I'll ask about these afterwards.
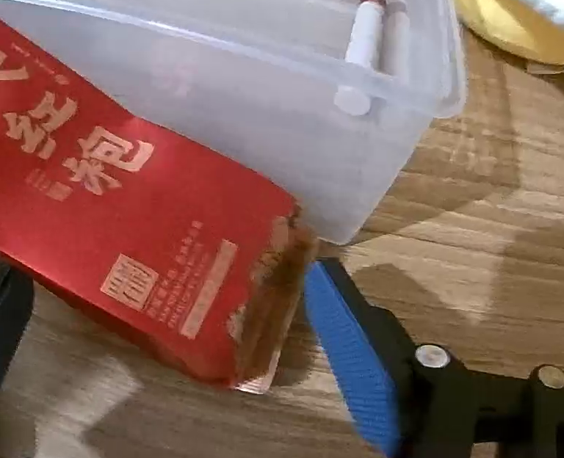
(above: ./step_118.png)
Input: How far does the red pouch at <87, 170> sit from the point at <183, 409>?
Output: 7.3 centimeters.
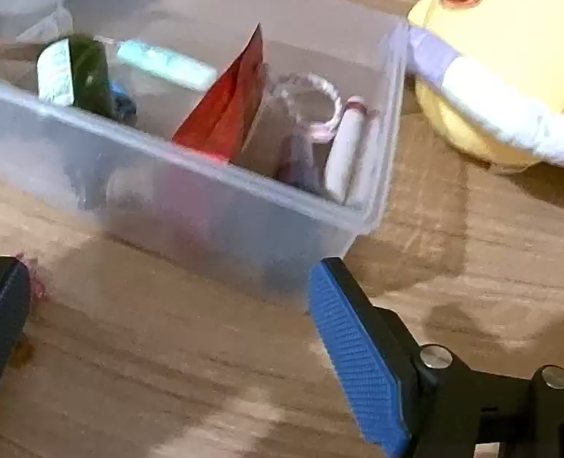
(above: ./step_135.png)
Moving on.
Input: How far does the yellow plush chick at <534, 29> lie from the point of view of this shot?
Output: 19.2 centimeters.
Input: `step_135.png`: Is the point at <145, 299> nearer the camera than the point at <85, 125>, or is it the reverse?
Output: The point at <85, 125>.
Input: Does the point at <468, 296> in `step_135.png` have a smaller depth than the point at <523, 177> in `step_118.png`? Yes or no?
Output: No.
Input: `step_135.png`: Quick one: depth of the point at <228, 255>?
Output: 18.5 centimeters.
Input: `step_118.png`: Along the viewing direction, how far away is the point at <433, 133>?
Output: 19.0 centimeters.
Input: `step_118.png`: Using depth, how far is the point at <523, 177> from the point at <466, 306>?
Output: 7.5 centimeters.
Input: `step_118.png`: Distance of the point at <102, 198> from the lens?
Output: 10.7 centimeters.
